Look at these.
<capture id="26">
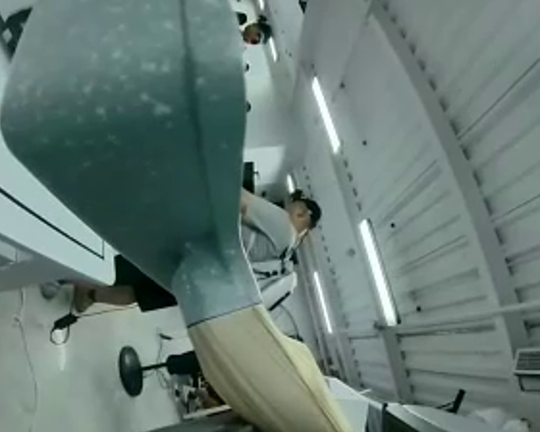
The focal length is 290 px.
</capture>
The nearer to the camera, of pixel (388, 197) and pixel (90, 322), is pixel (90, 322).
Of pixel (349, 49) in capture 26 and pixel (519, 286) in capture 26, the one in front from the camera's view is pixel (519, 286) in capture 26.
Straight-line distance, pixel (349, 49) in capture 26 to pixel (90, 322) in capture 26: 388 centimetres.
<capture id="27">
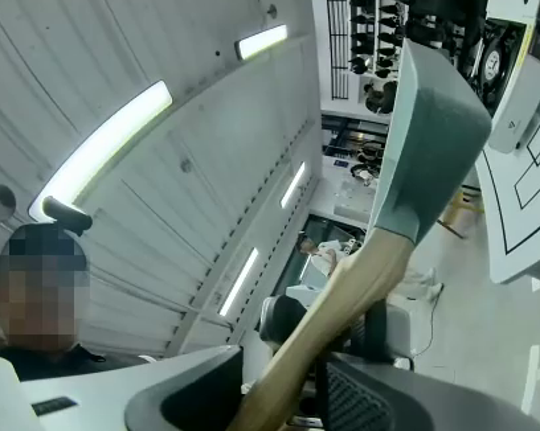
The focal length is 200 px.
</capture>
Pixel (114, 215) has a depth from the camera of 149 centimetres.
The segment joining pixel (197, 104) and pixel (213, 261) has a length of 201 centimetres.
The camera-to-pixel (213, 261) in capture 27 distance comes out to 284 centimetres.
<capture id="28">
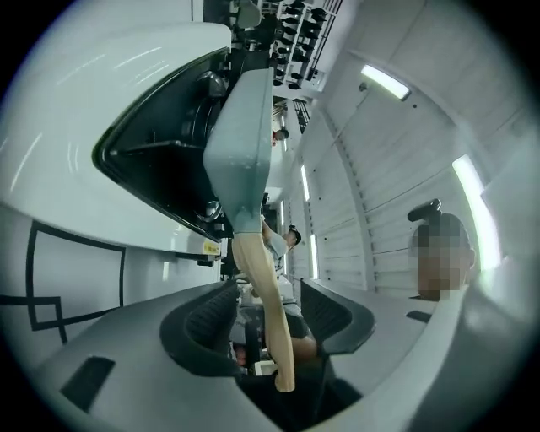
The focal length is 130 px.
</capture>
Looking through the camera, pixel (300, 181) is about 450 centimetres away.
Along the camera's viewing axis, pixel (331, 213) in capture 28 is 295 centimetres out.
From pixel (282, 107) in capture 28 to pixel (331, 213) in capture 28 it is 542 centimetres.
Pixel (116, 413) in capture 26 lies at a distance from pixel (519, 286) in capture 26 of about 304 centimetres.
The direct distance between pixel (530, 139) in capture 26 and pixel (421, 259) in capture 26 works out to 162 centimetres.
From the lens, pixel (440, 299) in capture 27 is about 149 centimetres away.
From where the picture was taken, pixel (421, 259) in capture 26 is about 267 centimetres away.
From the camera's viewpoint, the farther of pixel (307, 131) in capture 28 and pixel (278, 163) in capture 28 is pixel (278, 163) in capture 28.
